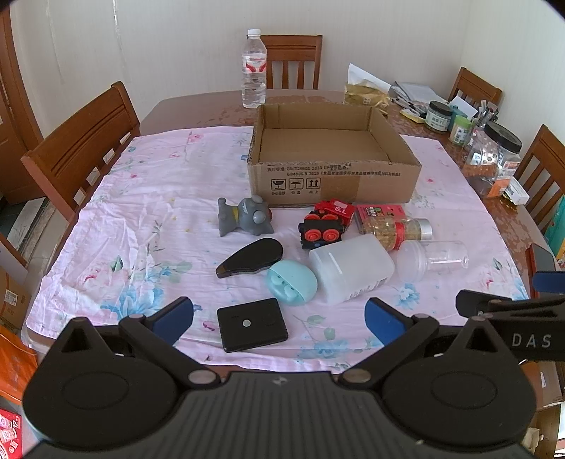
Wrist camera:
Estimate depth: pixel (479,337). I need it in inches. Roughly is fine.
approx. 3 in

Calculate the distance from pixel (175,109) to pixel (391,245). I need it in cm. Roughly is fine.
approx. 69 cm

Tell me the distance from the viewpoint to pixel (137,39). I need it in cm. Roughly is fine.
approx. 97 cm

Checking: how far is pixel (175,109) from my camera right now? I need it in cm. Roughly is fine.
approx. 67 cm

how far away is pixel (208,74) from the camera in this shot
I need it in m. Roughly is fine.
approx. 1.22 m

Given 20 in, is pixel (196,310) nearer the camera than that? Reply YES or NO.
YES

